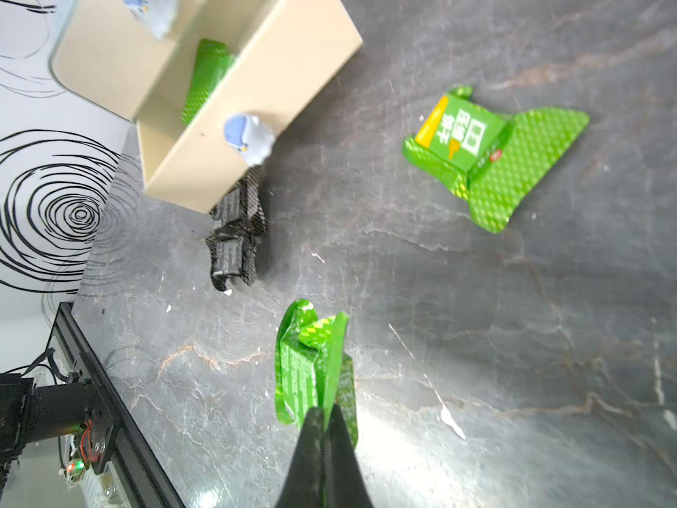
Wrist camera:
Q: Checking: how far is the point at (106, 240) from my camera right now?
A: 51.3 centimetres
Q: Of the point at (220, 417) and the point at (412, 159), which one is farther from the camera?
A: The point at (220, 417)
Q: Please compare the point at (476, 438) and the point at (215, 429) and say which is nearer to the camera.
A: The point at (476, 438)
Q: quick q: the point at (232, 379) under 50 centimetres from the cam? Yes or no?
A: Yes
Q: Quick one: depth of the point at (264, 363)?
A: 24.4 centimetres
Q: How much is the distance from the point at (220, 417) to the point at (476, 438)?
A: 21.7 centimetres
